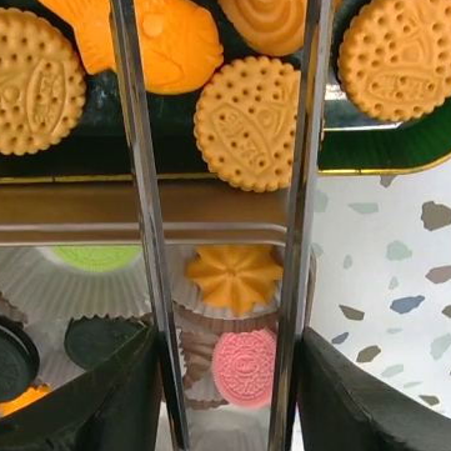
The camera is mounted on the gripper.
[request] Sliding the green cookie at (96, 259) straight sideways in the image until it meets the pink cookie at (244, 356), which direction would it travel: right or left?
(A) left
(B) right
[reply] (B) right
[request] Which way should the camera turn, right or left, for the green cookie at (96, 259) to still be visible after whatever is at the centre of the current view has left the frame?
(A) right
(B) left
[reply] (B) left
